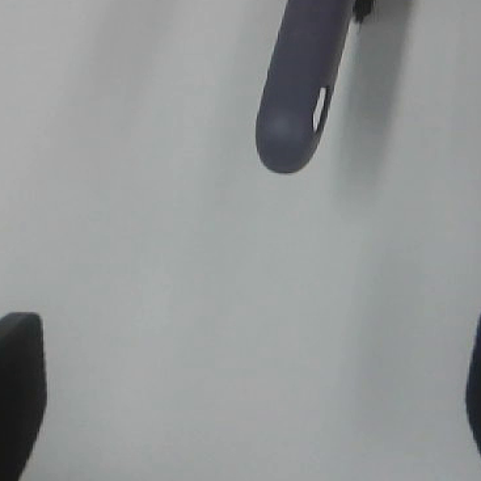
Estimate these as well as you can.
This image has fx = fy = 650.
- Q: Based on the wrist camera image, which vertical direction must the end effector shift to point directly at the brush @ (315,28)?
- Up.
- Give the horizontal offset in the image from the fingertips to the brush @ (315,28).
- Right: 0.028m.
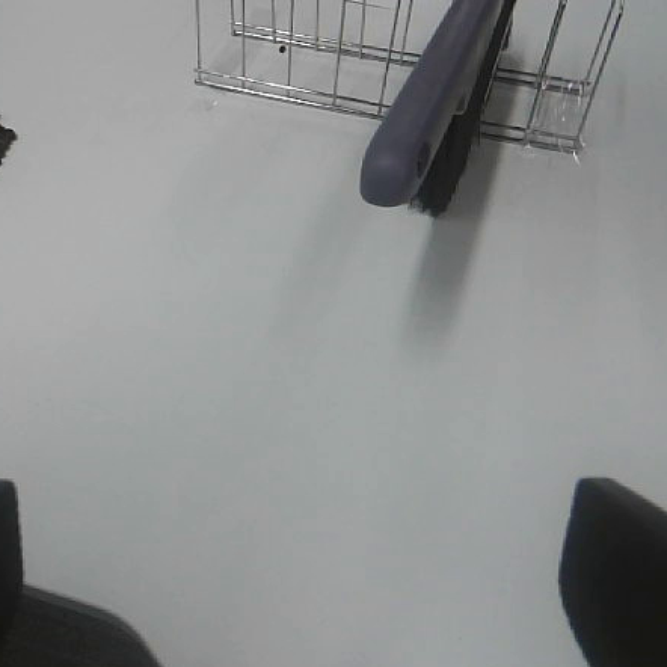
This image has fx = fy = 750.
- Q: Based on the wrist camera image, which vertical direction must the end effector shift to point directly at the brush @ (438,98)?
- Up.
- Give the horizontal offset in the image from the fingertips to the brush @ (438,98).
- Right: 0.076m.
